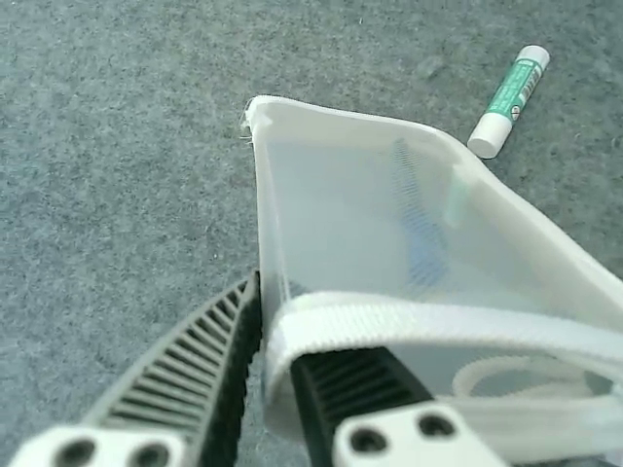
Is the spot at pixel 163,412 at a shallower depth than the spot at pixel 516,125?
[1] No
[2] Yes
2
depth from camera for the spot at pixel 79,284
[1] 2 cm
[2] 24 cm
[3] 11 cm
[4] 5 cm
2
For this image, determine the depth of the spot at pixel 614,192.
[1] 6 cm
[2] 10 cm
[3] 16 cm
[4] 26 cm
4
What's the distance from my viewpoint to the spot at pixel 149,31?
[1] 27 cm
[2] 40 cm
1
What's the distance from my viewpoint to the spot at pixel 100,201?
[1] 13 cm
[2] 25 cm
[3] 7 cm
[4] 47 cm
2
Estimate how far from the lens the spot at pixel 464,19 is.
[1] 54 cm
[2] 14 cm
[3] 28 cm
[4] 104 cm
3
